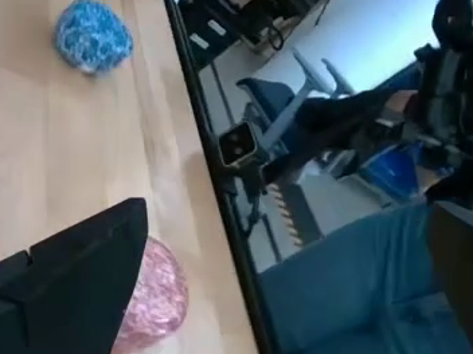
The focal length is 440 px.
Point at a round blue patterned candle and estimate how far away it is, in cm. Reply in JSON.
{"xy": [93, 35], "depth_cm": 35.4}
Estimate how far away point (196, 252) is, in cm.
37.1
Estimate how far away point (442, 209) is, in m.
0.100
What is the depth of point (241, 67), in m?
2.783
